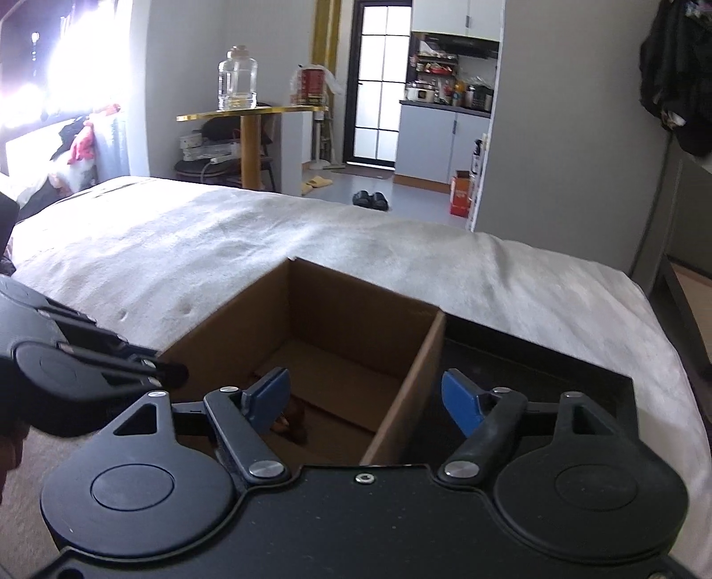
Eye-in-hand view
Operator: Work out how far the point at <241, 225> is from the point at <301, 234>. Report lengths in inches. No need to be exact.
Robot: Approx. 5in.
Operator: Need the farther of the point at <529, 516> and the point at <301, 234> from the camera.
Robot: The point at <301, 234>.
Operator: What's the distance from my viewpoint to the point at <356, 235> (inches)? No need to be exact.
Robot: Approx. 25in.
